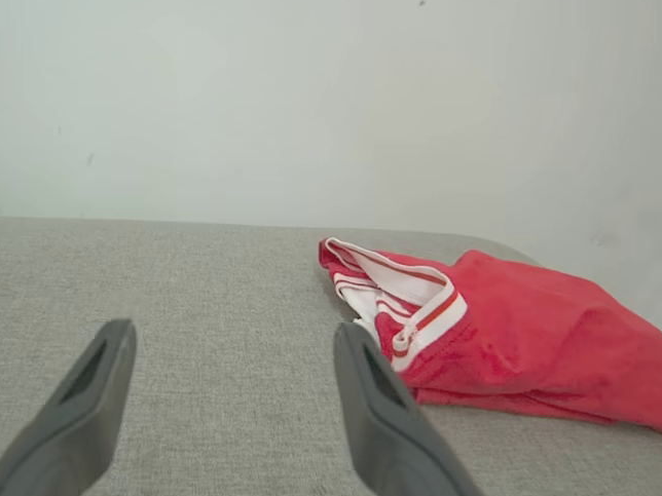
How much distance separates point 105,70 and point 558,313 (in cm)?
51.3

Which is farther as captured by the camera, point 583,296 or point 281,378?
point 583,296

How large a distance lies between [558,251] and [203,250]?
620mm

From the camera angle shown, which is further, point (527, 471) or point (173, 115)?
point (173, 115)

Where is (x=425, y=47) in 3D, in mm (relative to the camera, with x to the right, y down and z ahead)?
(106, -234, 624)

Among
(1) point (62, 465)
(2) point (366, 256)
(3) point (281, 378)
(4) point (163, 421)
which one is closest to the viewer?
(1) point (62, 465)

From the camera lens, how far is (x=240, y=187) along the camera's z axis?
25.69 inches

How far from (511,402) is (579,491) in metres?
0.049

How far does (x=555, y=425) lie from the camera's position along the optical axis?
28.4 cm

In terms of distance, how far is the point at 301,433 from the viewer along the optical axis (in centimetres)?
23.7

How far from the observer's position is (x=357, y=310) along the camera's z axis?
0.307 meters

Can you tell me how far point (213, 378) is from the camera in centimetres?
25.5

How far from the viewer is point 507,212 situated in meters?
0.763

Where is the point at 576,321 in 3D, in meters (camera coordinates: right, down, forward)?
(0.129, 0.040, 0.296)

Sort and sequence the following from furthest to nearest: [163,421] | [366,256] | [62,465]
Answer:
[366,256] → [163,421] → [62,465]

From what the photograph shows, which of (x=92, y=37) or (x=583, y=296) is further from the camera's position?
(x=92, y=37)

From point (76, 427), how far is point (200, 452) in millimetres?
157

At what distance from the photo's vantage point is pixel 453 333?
0.256m

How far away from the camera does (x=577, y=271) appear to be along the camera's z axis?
840mm

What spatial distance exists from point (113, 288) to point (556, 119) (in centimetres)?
61.3

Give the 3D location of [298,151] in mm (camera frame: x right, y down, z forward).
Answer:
(-43, -122, 649)

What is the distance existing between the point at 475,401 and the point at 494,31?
501mm

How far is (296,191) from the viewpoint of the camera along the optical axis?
2.209 ft
